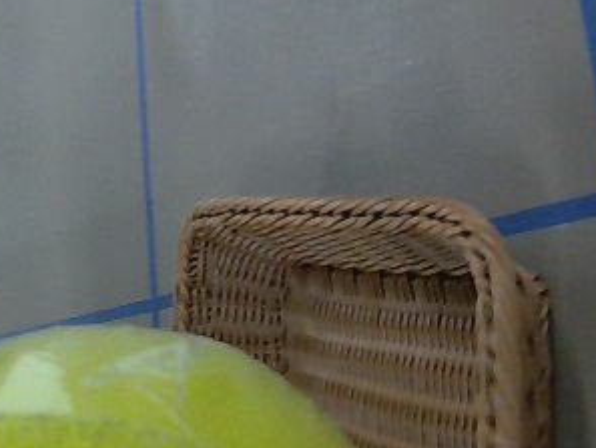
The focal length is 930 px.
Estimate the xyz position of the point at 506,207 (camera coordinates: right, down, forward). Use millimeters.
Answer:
(96, -8, 427)

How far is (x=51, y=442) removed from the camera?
11.2cm

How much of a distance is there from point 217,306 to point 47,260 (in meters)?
0.346

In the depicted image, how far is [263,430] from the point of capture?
4.92 inches

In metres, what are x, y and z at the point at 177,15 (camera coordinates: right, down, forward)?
(-0.088, -0.152, 0.669)

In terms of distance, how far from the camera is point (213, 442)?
116 millimetres

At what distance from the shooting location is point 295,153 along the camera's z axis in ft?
1.821

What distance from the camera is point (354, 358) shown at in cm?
49.5

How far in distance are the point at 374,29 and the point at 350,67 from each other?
0.026 metres

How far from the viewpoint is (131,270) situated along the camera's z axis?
2.312 feet

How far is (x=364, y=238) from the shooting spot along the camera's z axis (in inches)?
16.66

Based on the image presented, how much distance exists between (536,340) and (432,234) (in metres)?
0.064

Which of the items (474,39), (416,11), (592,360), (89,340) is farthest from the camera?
(416,11)

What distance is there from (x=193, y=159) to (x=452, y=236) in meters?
0.308

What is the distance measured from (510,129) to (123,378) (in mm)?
333

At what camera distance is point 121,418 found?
11.5cm

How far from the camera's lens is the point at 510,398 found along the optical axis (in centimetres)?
34.9

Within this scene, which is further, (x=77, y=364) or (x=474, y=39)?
(x=474, y=39)

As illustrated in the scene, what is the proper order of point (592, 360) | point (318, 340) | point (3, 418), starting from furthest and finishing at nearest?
point (318, 340)
point (592, 360)
point (3, 418)

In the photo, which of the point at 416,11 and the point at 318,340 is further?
the point at 318,340

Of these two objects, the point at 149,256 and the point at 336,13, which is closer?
the point at 336,13

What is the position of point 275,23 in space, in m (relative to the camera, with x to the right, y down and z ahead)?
(-0.014, -0.126, 0.576)
